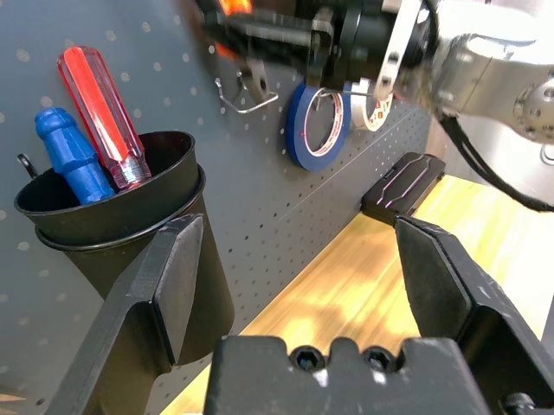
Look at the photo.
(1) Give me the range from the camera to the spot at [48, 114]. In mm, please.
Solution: 171 mm.
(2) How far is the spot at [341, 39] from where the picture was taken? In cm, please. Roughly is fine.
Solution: 20 cm.
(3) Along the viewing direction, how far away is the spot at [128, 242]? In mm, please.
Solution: 145 mm.
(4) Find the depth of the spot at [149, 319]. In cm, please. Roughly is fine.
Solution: 8 cm.
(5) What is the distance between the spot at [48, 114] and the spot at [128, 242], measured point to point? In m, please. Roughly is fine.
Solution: 0.09 m.
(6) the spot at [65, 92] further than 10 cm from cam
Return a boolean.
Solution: True
